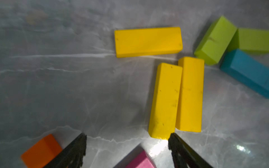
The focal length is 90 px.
How much space is there between your fingertips and the orange block at (40, 151)? A rough figure will do.
Close to 10 centimeters.
Does the ray from the fingers go within 2.7 centimeters of the pink block at (140, 161)? (yes/no)
no
